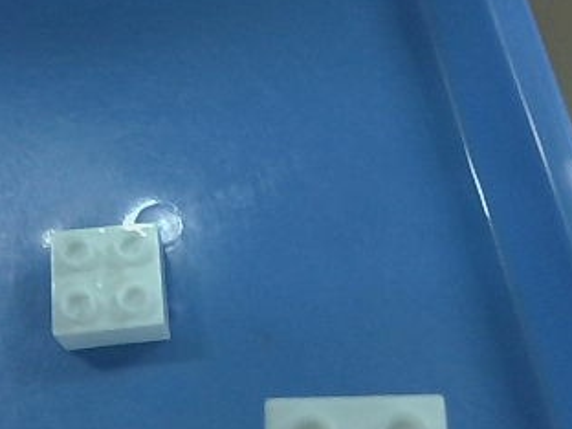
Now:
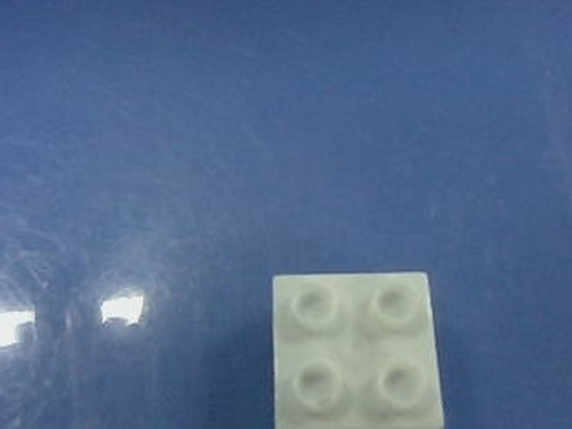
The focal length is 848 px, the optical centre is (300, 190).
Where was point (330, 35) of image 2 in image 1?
[121, 35]
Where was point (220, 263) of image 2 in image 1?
[31, 210]
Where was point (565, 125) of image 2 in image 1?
[289, 100]
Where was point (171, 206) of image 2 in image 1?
out of view
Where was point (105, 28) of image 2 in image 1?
out of view
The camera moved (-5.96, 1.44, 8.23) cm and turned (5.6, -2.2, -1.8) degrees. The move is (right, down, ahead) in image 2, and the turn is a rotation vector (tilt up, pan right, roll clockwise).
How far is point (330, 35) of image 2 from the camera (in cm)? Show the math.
Match in image 1: (121, 35)
Lens distortion: small
With the camera's turn undone = (121, 35) rotated by (-5.6, 2.2, 1.8) degrees = (160, 115)
Disparity in x = 160 - 330 = -170 px
Pixels from centre = 160 - 300 = -140 px
Depth = (focal length * move right - pixels from centre * move ahead) / disparity = (848 * (-5.96) - (-140) * 8.23) / (-170) = (-5054.08 - (-1152.2)) / (-170) = -3901.88 / (-170) = 23.0 cm
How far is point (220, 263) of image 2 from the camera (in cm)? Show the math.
Match in image 1: (31, 210)
Lens distortion: small
With the camera's turn undone = (31, 210) rotated by (-5.6, 2.2, 1.8) degrees = (63, 285)
Disparity in x = 63 - 220 = -157 px
Pixels from centre = 63 - 300 = -237 px
Depth = (focal length * move right - pixels from centre * move ahead) / disparity = (848 * (-5.96) - (-237) * 8.23) / (-157) = (-5054.08 - (-1950.51)) / (-157) = -3103.57 / (-157) = 19.8 cm
